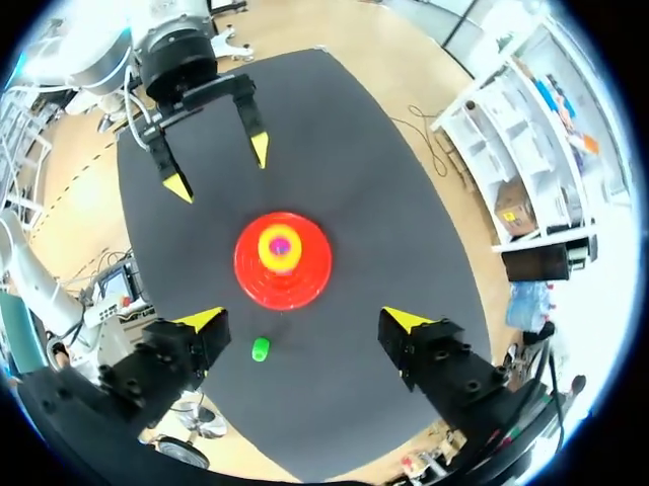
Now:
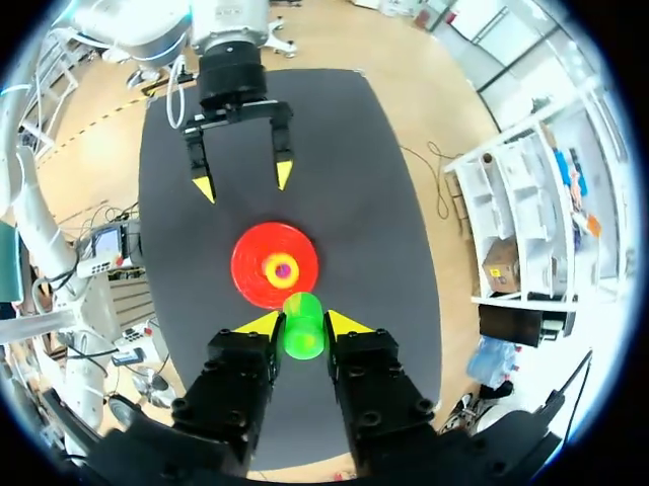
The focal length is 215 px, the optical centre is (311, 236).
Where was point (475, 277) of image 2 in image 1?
[490, 227]
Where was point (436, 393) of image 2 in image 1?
[488, 352]
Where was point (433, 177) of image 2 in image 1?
[423, 138]
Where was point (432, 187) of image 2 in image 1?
[425, 148]
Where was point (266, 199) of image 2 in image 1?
[256, 193]
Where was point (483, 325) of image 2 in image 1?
[510, 272]
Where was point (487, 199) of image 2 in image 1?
[481, 146]
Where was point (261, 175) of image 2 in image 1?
[244, 171]
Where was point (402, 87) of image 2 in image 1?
[366, 59]
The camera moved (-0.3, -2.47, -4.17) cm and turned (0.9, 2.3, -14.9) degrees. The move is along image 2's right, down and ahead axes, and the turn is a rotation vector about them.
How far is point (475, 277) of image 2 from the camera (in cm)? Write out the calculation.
Same point in image 1: (490, 227)
Lens distortion: too large to triangulate
Depth ≈ 131.6 cm
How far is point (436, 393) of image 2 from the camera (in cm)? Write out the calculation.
Same point in image 1: (488, 352)
Lens distortion: too large to triangulate
Depth ≈ 44.0 cm
